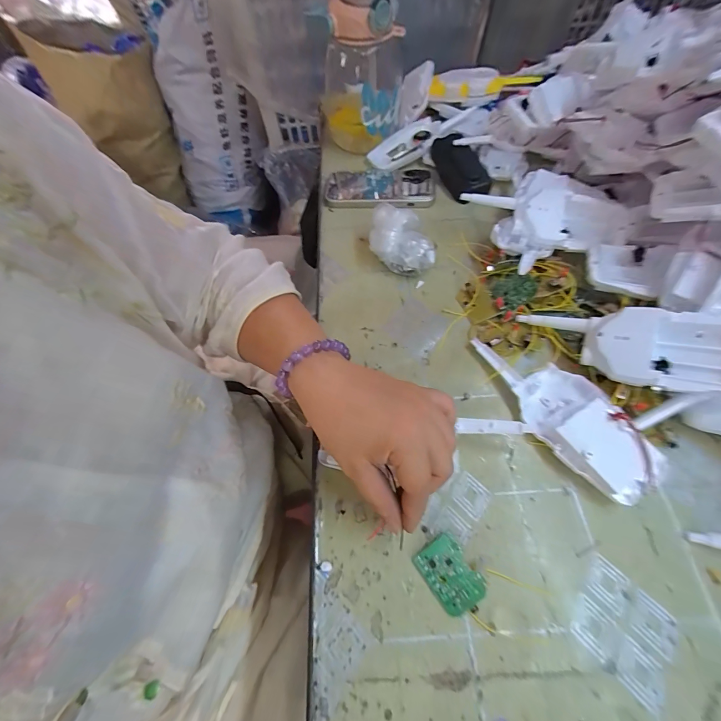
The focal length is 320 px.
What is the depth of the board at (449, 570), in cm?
22.2
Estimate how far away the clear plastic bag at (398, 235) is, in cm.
36.6
